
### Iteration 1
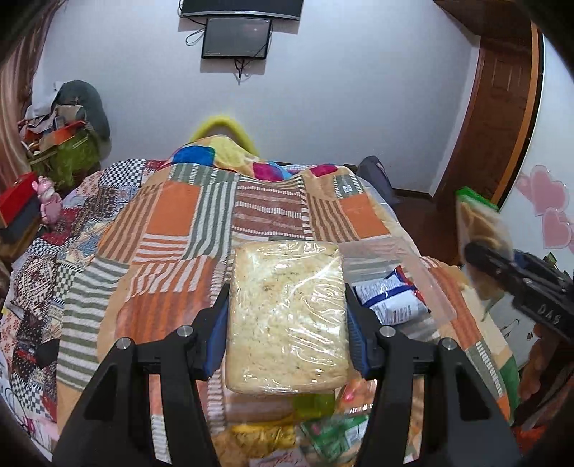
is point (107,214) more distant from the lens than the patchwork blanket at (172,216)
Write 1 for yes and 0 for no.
1
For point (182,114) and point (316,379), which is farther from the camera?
point (182,114)
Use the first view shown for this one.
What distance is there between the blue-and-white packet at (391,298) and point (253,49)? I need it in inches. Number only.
55.0
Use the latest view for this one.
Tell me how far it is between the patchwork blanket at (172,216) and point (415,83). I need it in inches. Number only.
75.5

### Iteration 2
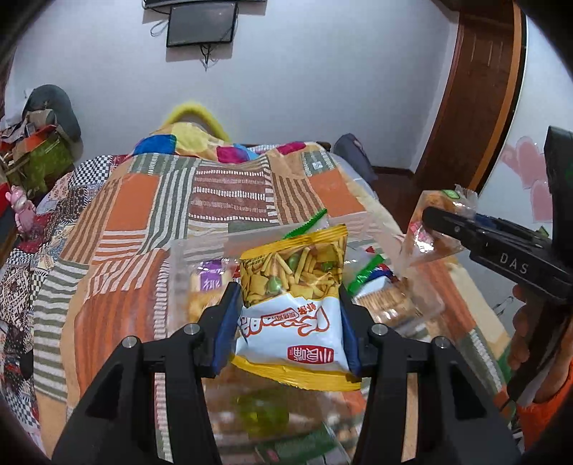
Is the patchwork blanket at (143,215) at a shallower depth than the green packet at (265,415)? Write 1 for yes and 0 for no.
0
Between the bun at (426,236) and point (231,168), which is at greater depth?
point (231,168)
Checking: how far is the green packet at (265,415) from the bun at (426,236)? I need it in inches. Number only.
7.7

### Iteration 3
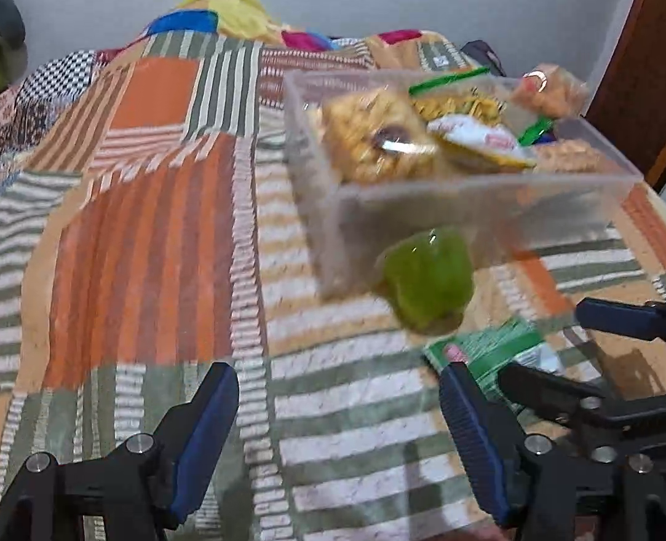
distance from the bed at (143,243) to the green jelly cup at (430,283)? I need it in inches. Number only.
7.5
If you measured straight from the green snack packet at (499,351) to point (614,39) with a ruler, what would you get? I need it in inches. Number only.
95.3
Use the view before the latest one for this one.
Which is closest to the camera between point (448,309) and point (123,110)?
point (448,309)
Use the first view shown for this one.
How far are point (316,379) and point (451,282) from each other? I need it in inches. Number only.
15.6
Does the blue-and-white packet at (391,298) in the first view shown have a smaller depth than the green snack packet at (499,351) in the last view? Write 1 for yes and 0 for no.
0
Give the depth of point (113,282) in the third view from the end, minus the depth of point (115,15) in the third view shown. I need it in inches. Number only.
-29.0
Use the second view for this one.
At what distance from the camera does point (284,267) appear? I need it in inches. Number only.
4.3
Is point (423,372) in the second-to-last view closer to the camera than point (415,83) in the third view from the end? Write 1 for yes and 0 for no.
1
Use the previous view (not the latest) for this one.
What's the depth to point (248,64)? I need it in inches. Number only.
41.9
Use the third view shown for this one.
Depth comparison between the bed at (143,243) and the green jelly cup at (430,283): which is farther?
bed
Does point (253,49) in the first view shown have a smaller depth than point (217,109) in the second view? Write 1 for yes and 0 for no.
1
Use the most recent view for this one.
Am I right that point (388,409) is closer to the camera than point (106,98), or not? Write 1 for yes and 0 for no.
1
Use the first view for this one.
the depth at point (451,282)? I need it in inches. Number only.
13.0
